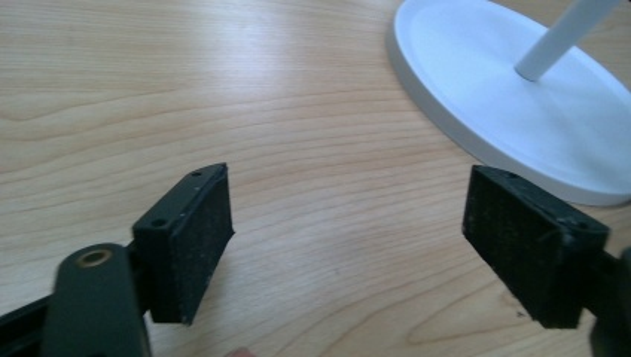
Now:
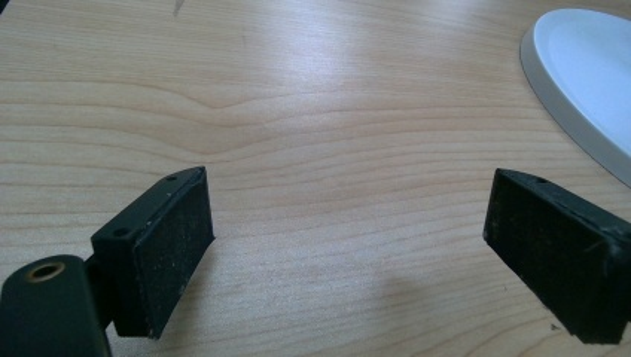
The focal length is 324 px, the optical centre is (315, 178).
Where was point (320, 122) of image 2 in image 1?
[152, 125]
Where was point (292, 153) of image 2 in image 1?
[113, 162]
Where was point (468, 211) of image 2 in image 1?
[308, 200]
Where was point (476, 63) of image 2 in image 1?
[339, 48]
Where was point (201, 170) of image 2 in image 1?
on the gripper
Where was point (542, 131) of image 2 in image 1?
[398, 111]
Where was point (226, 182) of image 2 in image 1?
[24, 202]
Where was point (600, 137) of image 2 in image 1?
[446, 112]
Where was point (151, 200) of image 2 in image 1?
on the gripper
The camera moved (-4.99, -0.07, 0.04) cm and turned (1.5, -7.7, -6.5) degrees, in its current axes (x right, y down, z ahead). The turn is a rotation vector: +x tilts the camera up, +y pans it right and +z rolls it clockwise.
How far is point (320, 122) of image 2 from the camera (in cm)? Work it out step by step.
Same point in image 1: (152, 125)
Lens distortion: small
Corrected for the turn = (152, 125) rotated by (-1.5, 7.7, 6.5) degrees = (210, 122)
Shift in x = 210 − 320 = -110 px
Pixels from centre = 210 − 315 = -105 px
Depth = (focal length × move right − pixels from centre × move ahead) ÷ shift = (324 × (-4.99) − (-105) × 0.04) ÷ (-110) = (-1616.76 − (-4.2)) ÷ (-110) = -1612.56 ÷ (-110) = 14.7 cm
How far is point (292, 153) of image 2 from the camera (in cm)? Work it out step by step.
Same point in image 1: (113, 162)
Lens distortion: small
Corrected for the turn = (113, 162) rotated by (-1.5, 7.7, 6.5) degrees = (172, 153)
Shift in x = 172 − 292 = -120 px
Pixels from centre = 172 − 315 = -143 px
Depth = (focal length × move right − pixels from centre × move ahead) ÷ shift = (324 × (-4.99) − (-143) × 0.04) ÷ (-120) = (-1616.76 − (-5.72)) ÷ (-120) = -1611.04 ÷ (-120) = 13.4 cm
